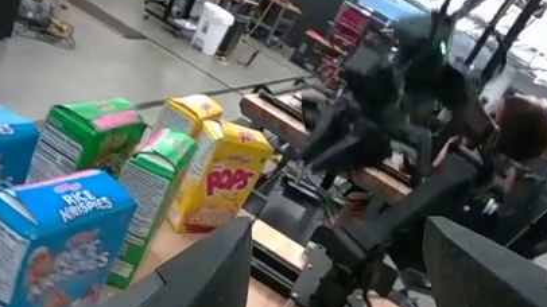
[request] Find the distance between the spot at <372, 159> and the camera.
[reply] 18.8 in
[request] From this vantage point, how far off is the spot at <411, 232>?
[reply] 26.5 in
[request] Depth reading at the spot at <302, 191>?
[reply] 109.4 in
